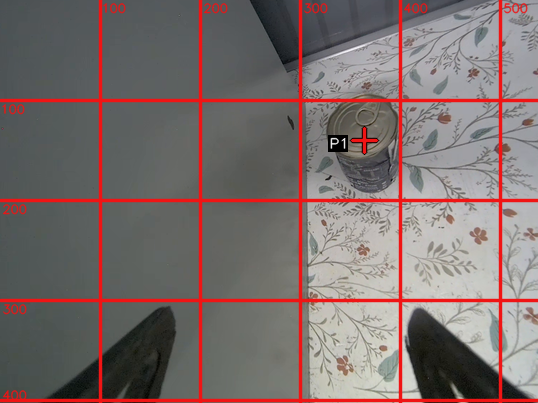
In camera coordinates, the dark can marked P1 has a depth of twenty-five centimetres.
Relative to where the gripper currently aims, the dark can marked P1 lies eight centimetres to the right and one centimetre up.
